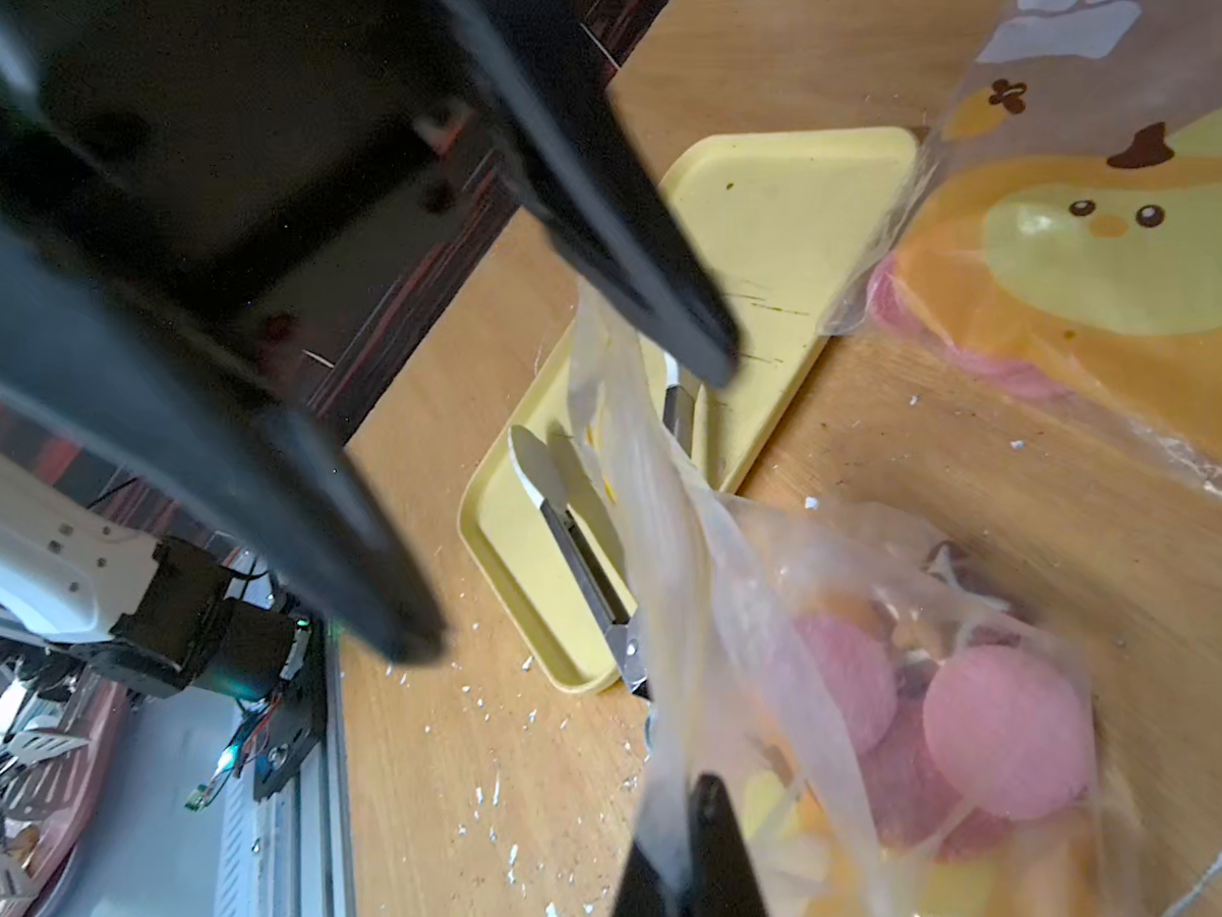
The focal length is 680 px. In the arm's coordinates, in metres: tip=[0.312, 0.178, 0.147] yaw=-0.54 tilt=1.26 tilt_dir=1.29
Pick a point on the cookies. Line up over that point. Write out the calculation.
Cookies: at (1002, 739)
Going straight down, the gripper lands at: (979, 916)
Offset right in the picture ≈ 0.018 m
Offset up in the picture ≈ 0.035 m
Picture right, in the arm's axes = (cos(yaw), sin(yaw)) = (cos(-0.54), sin(-0.54)) = (0.858, -0.514)
Picture up, in the arm's axes = (-sin(yaw), cos(yaw)) = (0.514, 0.858)
Move = offset right * picture right + offset up * picture up = 0.018 * (0.858, -0.514) + 0.035 * (0.514, 0.858) = (0.033, 0.021) m
Target = tip + move = (0.312, 0.178) + (0.033, 0.021) = (0.345, 0.199) m
Length of the move = sqrt(0.033^2 + 0.021^2) = 0.039 m
Already lined up (within 0.02 m)? 0.039 >= 0.02, so no
